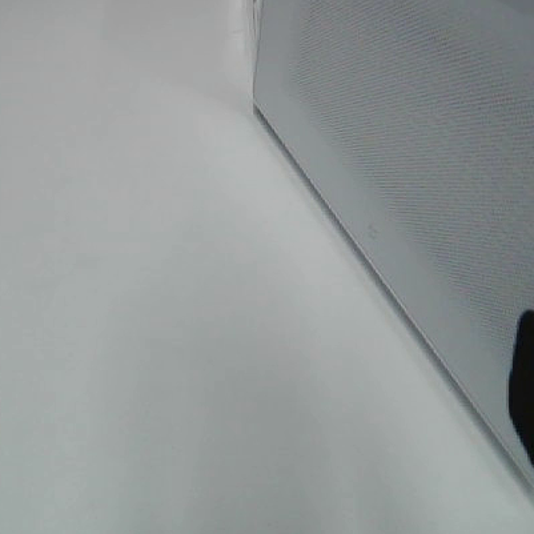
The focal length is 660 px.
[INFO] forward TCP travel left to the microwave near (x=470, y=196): 19.6 centimeters
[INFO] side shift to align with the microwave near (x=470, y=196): 10.8 centimeters right
